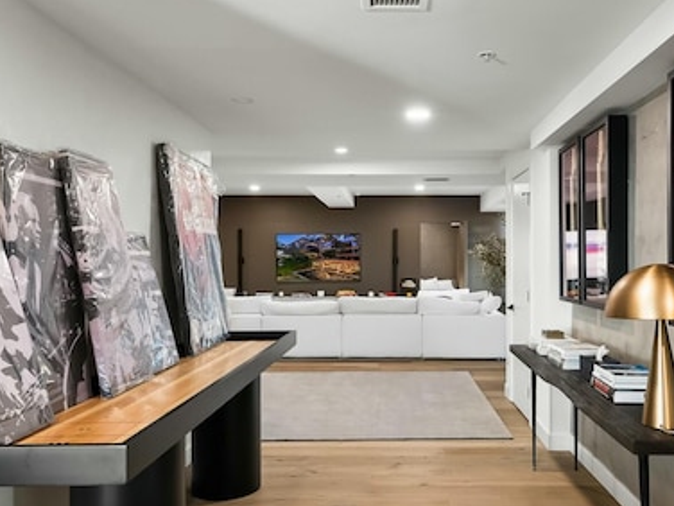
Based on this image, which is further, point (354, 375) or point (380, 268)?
point (380, 268)

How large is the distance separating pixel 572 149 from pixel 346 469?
251cm

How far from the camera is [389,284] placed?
11564mm

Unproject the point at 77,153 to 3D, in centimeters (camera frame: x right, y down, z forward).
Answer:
(-103, -40, 267)

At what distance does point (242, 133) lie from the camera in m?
5.06

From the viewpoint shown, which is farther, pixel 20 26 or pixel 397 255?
pixel 397 255

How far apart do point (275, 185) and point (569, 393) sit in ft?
20.9

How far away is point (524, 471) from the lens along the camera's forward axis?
12.8 ft

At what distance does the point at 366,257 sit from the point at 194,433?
26.2 ft

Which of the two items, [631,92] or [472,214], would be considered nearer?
[631,92]

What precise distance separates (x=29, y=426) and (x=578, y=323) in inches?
134

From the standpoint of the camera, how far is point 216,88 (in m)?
3.70

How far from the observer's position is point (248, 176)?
7.28 meters

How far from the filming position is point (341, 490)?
12.1ft

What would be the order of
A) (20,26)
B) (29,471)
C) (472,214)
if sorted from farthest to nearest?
(472,214)
(20,26)
(29,471)

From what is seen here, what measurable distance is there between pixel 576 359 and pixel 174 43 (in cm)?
255

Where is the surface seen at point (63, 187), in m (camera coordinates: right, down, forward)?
(-1.05, -0.25, 2.58)

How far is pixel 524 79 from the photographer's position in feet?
11.2

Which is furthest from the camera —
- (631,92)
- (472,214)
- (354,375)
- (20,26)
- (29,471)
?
(472,214)

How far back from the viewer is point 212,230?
418cm

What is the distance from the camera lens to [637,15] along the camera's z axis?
250cm

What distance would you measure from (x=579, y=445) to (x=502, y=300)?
5.73m

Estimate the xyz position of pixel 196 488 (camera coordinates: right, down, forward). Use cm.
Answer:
(-78, 133, 369)
